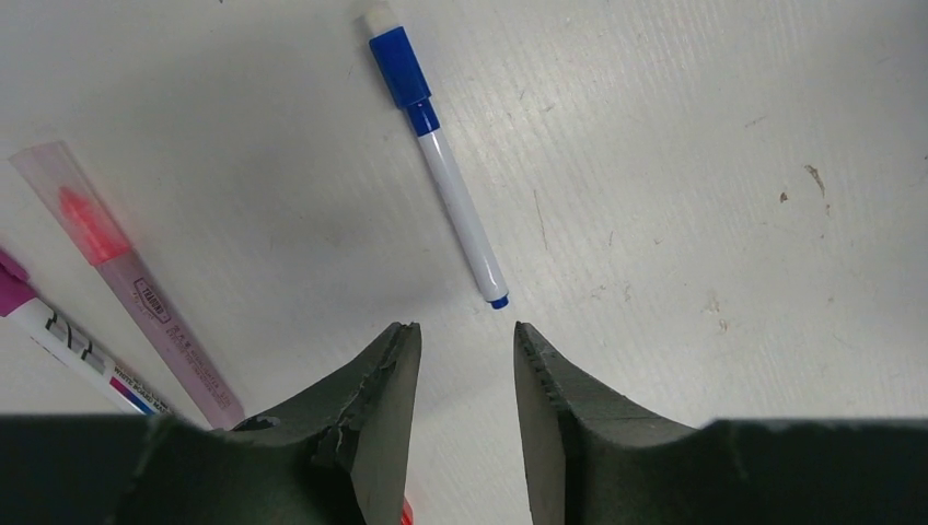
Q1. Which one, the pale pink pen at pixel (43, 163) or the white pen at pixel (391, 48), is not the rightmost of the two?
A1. the pale pink pen

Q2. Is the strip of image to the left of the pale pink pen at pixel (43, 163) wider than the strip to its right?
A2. no

